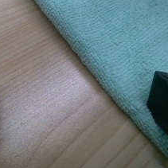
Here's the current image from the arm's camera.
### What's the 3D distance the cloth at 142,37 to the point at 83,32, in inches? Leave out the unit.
1.4

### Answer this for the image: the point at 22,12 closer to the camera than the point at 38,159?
no

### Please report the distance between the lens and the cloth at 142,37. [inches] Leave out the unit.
4.4

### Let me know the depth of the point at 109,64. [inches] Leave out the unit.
3.9

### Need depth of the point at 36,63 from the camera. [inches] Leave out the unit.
4.1

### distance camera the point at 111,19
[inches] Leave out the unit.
4.4

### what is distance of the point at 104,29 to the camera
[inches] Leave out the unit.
4.2

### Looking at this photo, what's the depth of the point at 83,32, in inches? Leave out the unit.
4.0

